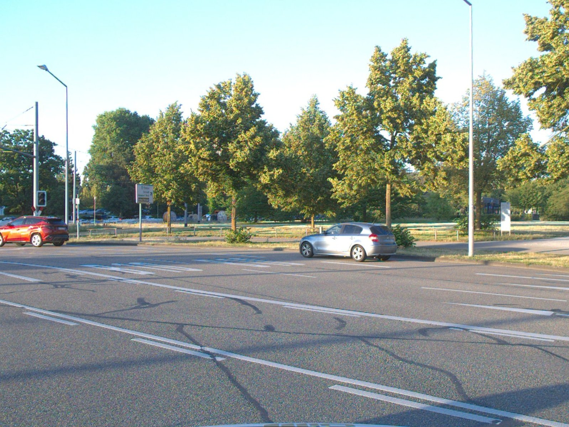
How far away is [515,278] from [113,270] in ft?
37.1

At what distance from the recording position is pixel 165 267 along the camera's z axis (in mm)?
17853

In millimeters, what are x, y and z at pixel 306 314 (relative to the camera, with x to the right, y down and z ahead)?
(349, 1536, 9148)

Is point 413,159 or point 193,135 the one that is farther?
point 193,135

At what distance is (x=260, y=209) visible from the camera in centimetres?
7776

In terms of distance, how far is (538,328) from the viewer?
328 inches

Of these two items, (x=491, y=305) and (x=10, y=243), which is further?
(x=10, y=243)

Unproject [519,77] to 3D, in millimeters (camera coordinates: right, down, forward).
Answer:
(8373, -4617, 20510)

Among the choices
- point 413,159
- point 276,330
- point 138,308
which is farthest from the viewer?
point 413,159

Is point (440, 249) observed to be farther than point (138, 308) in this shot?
Yes

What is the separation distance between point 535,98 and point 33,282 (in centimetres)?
1822

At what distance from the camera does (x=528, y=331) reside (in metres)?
8.06

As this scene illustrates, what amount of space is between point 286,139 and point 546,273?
953 inches

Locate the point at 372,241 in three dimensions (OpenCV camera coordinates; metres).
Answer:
(3.21, 0.98, 20.91)

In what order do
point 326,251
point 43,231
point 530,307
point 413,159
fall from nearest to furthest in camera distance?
point 530,307, point 326,251, point 413,159, point 43,231

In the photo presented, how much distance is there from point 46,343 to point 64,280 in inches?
290

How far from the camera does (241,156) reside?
31.0 metres

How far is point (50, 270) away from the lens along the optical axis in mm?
16544

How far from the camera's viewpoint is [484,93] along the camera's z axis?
3247cm

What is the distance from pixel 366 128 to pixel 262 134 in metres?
9.37

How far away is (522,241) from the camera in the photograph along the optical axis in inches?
1167

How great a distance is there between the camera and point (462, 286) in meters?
13.4

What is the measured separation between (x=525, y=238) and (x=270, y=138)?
15.6m
